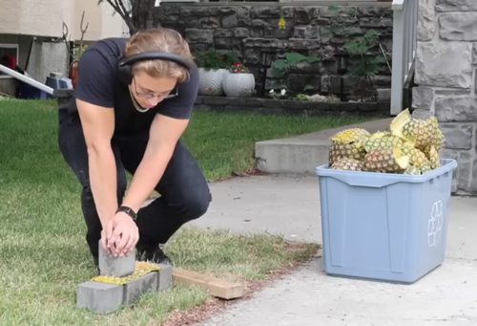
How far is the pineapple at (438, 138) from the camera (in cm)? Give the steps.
Opposite edges: (440, 129), (436, 150)
True size ≈ 10.2 cm
Size in pixels = sqrt((440 - 436)^2 + (150 - 129)^2) = 21 px
Focal length ≈ 870 px
Depth = focal length * true size / size in pixels = 870 * 10.2 / 21 = 422.6 cm
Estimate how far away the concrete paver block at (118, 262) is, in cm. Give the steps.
Opposite edges: (98, 258), (135, 258)
True size ≈ 14.8 cm
Size in pixels = 135 - 98 = 37 px
Depth = focal length * true size / size in pixels = 870 * 14.8 / 37 = 348.0 cm
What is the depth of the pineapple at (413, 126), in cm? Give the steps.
Opposite edges: (390, 123), (436, 138)
True size ≈ 22.6 cm
Size in pixels = sqrt((436 - 390)^2 + (138 - 123)^2) = 48 px
Depth = focal length * true size / size in pixels = 870 * 22.6 / 48 = 409.6 cm
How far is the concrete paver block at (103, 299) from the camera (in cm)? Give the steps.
Opposite edges: (76, 294), (123, 301)
True size ≈ 18.1 cm
Size in pixels = sqrt((123 - 76)^2 + (301 - 294)^2) = 48 px
Depth = focal length * true size / size in pixels = 870 * 18.1 / 48 = 328.1 cm
